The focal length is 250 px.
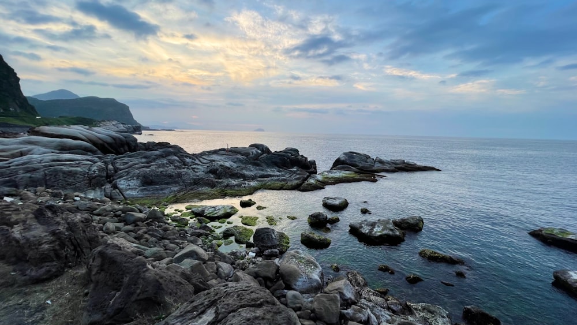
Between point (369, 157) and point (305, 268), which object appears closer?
point (305, 268)

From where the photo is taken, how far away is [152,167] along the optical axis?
37.3 metres

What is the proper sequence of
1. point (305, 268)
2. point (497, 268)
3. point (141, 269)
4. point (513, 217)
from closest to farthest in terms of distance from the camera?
point (141, 269), point (305, 268), point (497, 268), point (513, 217)

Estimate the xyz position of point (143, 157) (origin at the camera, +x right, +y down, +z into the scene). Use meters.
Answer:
(-23.26, -0.74, 39.47)

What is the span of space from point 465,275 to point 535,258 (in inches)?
348

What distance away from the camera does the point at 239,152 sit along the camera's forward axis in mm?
55969

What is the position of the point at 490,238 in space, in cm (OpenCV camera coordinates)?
(2041, 771, 2483)

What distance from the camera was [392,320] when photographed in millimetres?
12586

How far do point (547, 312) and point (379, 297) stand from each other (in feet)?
33.2

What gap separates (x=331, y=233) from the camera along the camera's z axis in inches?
994

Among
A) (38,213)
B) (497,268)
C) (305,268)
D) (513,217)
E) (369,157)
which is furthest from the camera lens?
(369,157)

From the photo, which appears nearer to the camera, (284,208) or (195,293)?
(195,293)

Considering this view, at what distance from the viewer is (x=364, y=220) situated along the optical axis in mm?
26141

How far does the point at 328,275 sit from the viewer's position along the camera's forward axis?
17609mm

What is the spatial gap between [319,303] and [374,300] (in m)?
5.67

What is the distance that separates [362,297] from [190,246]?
1065 centimetres

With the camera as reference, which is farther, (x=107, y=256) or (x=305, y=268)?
(x=305, y=268)

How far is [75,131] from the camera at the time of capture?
137 feet

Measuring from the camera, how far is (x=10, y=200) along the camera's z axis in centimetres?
1794

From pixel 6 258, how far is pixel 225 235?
15.2 m

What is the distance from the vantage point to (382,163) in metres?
68.8

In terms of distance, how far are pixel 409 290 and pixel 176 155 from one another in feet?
130

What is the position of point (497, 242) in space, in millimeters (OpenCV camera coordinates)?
(20437, 7836, 23969)
